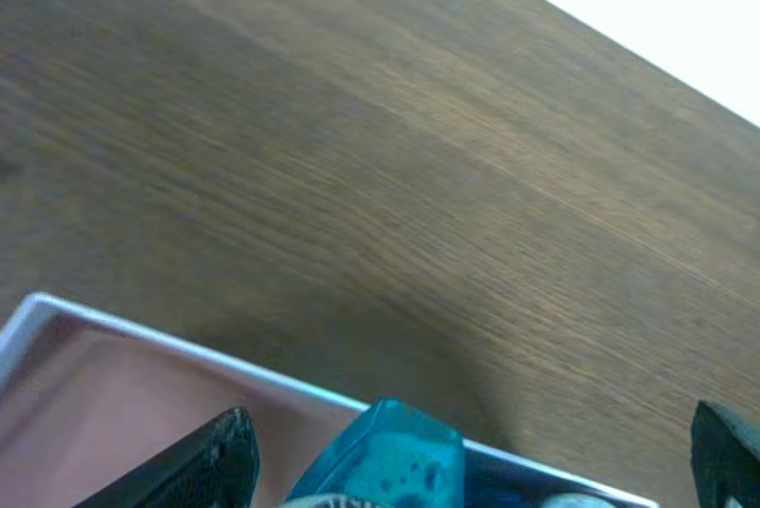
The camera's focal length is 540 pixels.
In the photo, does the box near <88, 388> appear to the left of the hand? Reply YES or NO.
YES

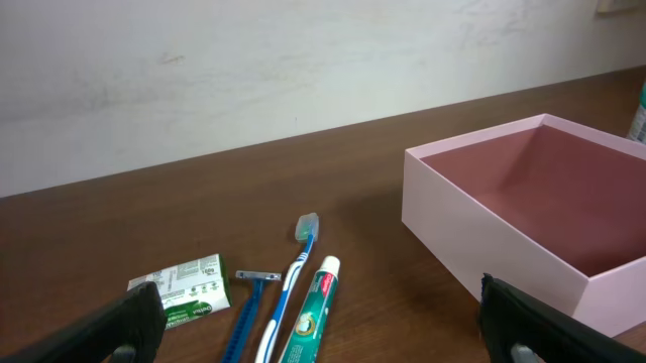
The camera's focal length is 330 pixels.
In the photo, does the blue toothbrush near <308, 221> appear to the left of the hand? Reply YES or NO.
YES

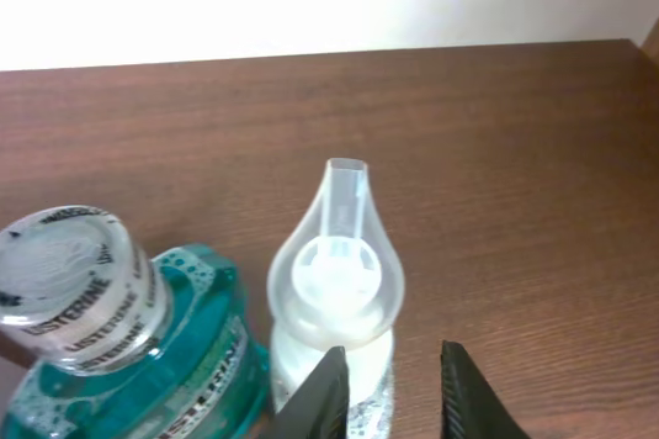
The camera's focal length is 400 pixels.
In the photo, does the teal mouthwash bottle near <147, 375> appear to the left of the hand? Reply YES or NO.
YES

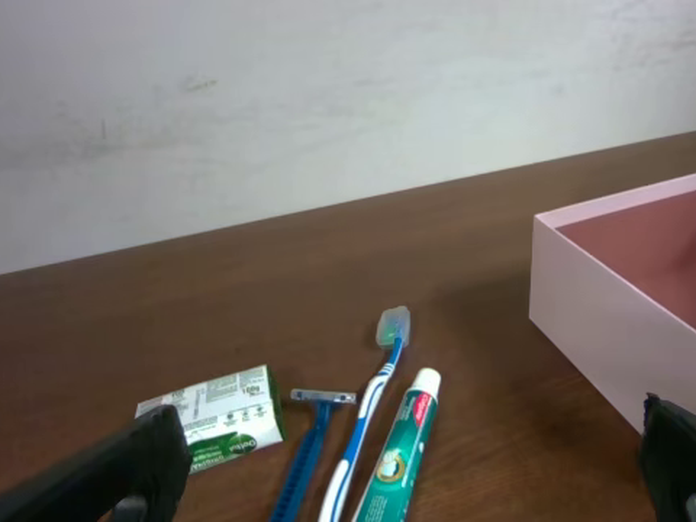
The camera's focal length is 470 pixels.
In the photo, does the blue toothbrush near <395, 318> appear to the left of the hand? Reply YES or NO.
YES

